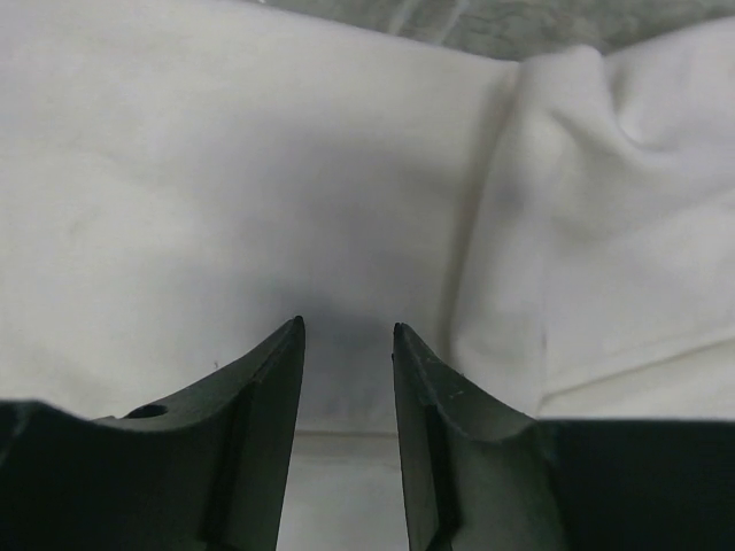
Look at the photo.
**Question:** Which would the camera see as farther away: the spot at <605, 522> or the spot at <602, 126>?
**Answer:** spot at <602, 126>

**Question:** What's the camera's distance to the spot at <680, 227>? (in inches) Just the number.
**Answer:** 6.8

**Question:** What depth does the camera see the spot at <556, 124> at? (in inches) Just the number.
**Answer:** 5.8

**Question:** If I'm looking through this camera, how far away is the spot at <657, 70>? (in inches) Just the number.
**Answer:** 5.9

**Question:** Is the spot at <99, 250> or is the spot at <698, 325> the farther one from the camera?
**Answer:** spot at <698, 325>

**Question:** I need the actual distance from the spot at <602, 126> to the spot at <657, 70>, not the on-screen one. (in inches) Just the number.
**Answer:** 1.1

